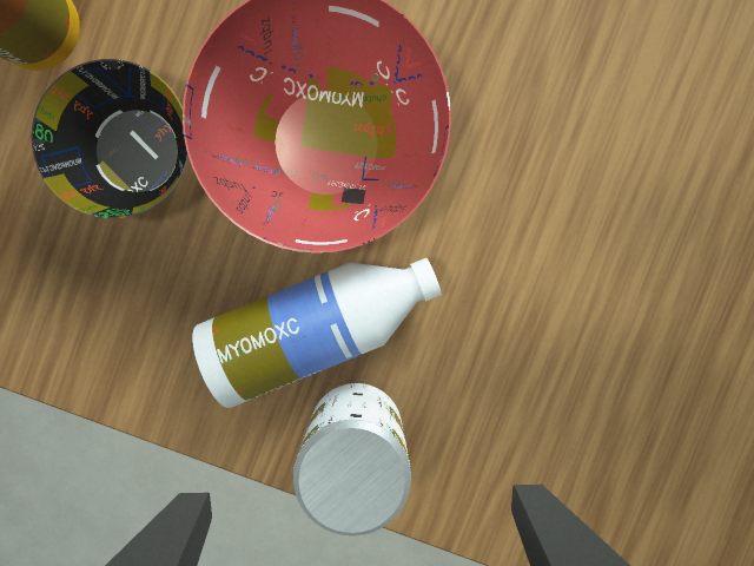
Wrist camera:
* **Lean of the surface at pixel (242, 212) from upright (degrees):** 20 degrees
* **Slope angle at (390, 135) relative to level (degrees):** 47 degrees
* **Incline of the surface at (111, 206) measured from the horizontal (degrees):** 64 degrees
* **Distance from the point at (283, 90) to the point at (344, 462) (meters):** 0.276 m
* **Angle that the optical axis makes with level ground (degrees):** 87 degrees
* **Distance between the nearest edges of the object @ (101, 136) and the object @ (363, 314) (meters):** 0.089 m
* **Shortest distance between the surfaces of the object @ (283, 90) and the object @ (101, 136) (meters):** 0.014 m
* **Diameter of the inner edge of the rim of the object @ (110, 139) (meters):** 0.108 m
